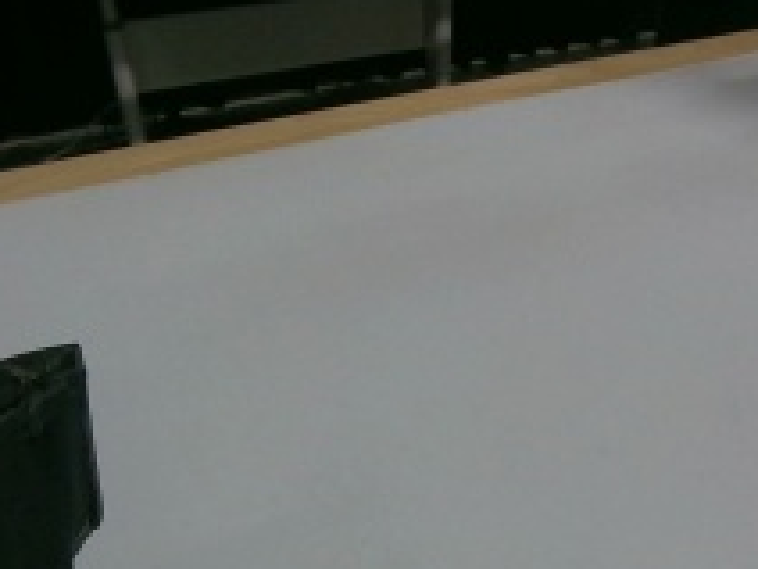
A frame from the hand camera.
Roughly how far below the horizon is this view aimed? about 32 degrees
